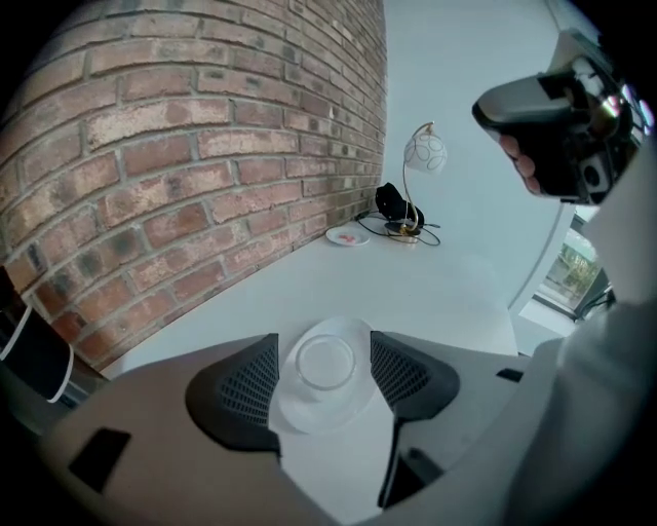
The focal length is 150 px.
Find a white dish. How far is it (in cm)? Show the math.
Location: (347, 236)
Opposite edges: (326, 236), (369, 236)
Span in the image = 369 − 326 = 43 px
True span ≈ 15.3 cm
Depth = focal length × true span ÷ span in the image = 150 × 15.3 ÷ 43 = 53.4 cm
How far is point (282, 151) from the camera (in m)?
0.304
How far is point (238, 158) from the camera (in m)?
0.236
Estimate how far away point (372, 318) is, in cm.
26.6
